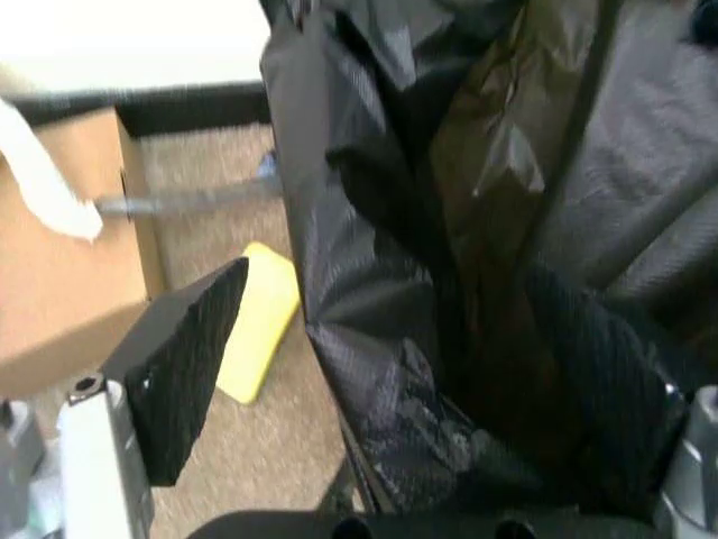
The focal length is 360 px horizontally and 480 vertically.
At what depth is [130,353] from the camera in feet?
0.260

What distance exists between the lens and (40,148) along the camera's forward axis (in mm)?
309

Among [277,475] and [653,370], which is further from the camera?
[277,475]

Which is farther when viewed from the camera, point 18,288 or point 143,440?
point 18,288

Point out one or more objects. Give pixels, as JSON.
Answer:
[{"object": "bag", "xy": [449, 246]}]

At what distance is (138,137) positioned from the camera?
435 millimetres

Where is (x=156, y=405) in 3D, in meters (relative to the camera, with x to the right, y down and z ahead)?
(-0.044, 0.021, 0.077)

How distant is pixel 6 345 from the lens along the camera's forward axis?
0.940 ft

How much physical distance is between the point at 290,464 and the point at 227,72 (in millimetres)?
324

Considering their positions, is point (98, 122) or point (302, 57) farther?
point (98, 122)

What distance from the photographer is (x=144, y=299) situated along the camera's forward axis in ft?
1.026

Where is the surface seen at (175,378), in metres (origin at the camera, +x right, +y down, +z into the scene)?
(-0.043, 0.019, 0.084)

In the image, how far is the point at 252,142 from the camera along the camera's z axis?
450mm

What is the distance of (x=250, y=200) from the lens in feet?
1.373

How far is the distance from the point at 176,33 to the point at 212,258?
6.99 inches

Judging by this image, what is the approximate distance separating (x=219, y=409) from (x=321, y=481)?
0.109 metres

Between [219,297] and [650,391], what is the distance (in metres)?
0.109

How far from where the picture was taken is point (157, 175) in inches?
16.64
